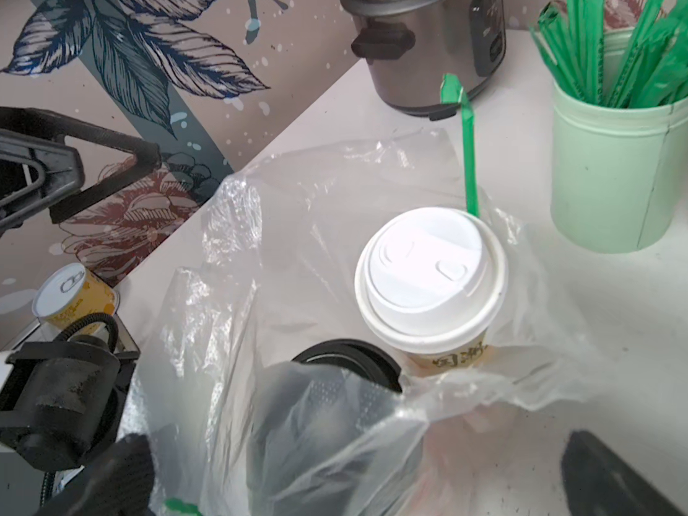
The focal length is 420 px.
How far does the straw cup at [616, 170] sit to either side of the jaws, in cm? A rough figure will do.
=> right: 20
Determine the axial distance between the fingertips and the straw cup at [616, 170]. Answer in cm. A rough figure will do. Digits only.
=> 25
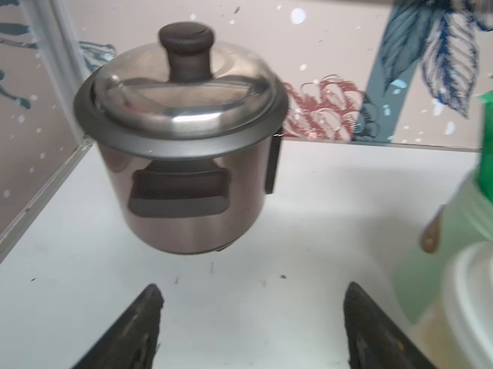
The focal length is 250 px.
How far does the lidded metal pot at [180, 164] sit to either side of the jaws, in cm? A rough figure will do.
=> left: 6
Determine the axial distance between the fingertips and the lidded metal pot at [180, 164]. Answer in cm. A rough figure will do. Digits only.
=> 11
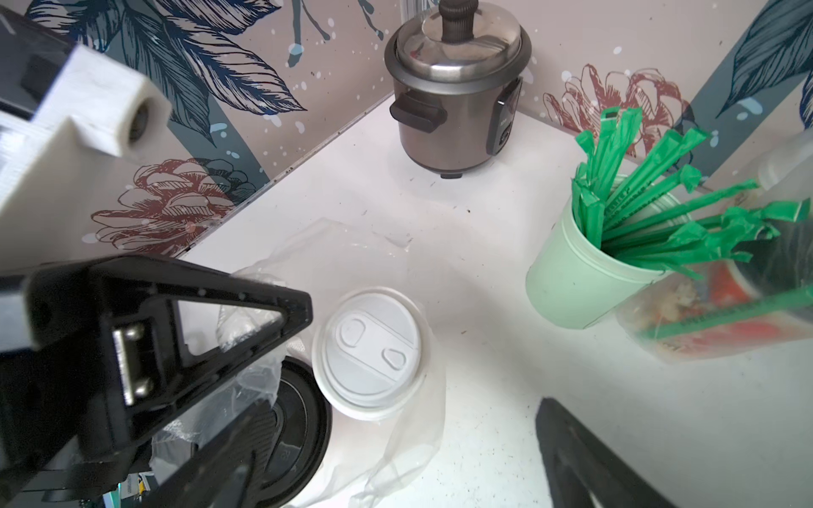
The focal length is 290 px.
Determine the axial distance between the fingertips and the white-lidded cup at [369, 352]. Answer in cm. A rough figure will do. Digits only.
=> 9
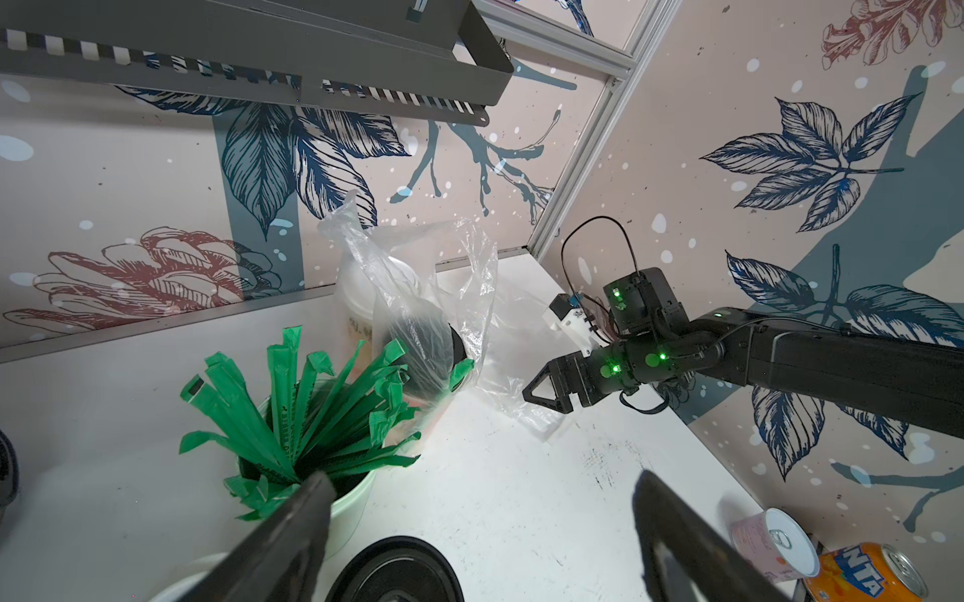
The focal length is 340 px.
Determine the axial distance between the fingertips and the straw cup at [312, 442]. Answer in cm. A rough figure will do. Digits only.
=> 14
